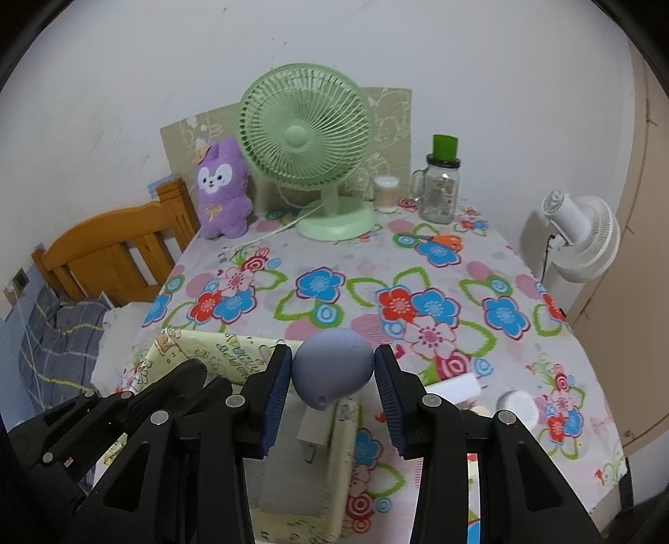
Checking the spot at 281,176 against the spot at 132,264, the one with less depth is the spot at 281,176.
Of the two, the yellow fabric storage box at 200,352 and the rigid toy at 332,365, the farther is the yellow fabric storage box.
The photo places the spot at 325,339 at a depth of 0.123 m.
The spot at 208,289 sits 0.409 m from the camera.
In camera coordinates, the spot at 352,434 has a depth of 0.151 m.
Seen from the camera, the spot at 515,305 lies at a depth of 0.322 m.
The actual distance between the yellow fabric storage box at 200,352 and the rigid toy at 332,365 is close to 0.172 m.
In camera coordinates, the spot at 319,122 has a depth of 0.303 m.
